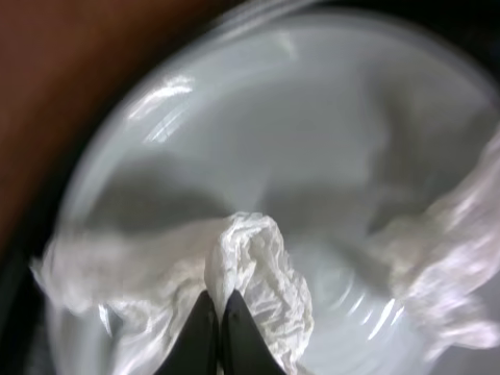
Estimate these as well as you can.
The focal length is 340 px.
Could you tell me the side and height adjustment to line the gripper up with the plate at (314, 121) (centimeters)?
=> Right 3.7 cm, up 3.7 cm.
